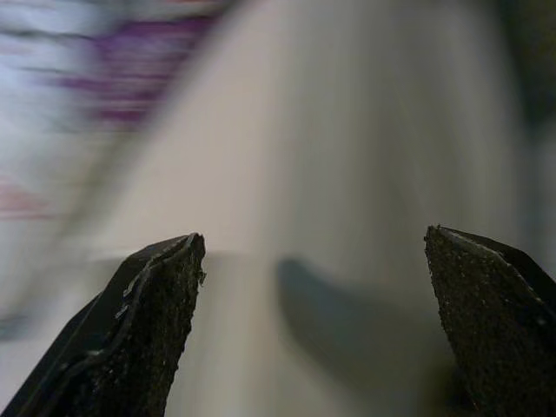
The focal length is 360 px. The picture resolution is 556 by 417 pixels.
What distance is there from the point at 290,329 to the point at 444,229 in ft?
0.20

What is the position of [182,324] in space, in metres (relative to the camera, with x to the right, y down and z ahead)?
(-0.025, 0.030, 0.091)

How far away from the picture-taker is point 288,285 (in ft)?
0.42

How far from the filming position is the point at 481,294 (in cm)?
7.7

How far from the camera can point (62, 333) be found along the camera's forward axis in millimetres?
63

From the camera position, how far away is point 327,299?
0.13 m

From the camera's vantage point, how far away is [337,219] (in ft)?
0.46

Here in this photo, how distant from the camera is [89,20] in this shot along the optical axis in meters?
0.22

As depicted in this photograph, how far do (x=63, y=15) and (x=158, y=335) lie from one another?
0.764 ft

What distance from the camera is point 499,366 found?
7.1 cm

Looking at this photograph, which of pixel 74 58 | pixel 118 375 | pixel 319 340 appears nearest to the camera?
pixel 118 375

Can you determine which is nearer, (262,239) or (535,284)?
(535,284)

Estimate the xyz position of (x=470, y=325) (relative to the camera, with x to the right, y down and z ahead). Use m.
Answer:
(0.044, 0.027, 0.082)

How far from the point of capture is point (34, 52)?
0.24m

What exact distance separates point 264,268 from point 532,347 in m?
0.08

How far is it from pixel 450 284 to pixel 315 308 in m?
0.05

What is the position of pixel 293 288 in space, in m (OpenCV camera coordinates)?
(0.004, 0.029, 0.127)

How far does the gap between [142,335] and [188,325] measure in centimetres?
3.0

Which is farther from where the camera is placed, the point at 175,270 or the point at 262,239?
the point at 262,239

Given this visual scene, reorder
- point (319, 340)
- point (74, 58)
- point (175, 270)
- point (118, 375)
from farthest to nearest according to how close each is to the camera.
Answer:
point (74, 58) > point (319, 340) > point (175, 270) > point (118, 375)

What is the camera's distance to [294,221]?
0.14 meters

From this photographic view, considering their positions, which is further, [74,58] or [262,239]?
[74,58]
